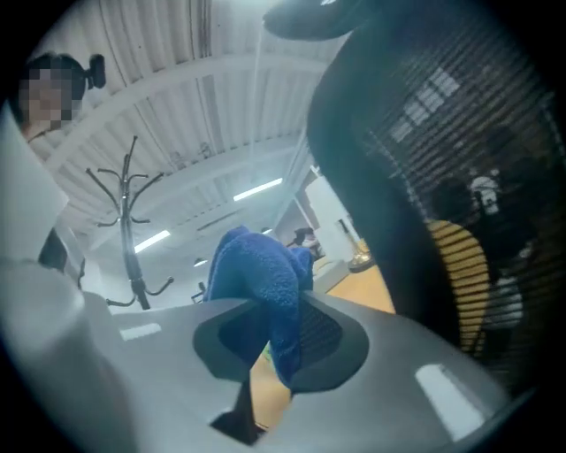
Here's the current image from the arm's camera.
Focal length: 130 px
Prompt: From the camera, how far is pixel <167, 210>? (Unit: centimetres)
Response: I'd estimate 254.7 cm.

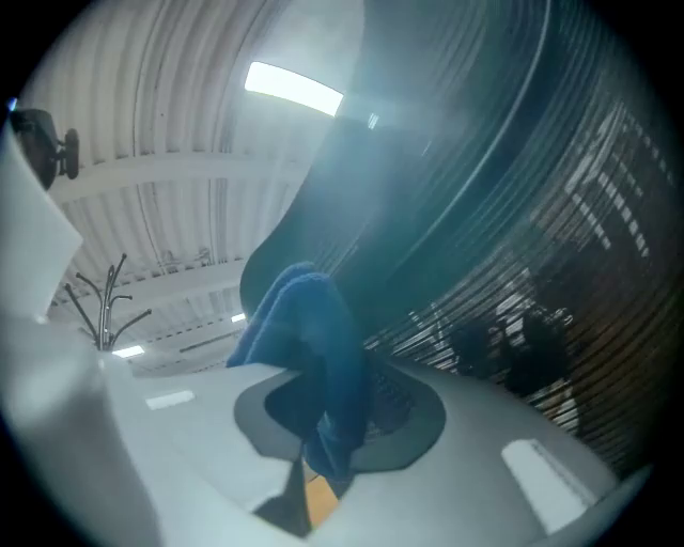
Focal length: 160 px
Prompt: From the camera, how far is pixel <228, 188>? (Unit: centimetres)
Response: I'd estimate 143.9 cm.

